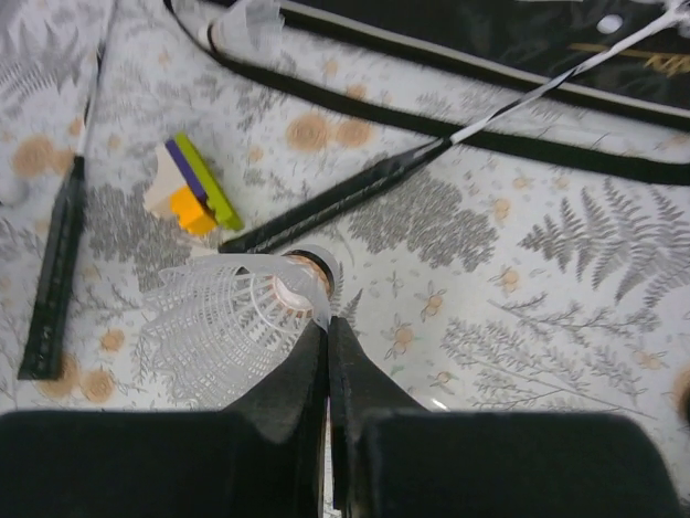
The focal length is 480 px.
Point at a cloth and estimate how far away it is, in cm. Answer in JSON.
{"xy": [555, 287], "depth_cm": 36.4}
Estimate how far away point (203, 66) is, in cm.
46.6
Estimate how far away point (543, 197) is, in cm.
38.3
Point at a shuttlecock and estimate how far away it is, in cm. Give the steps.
Pixel: (243, 32)
Endpoints: (200, 31), (282, 31)
Size in the image = 282 - 200 = 82 px
Actual size: about 7.7 cm
Depth = focal length * actual size / size in the image = 480 * 7.7 / 82 = 45.1 cm
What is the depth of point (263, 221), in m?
0.415
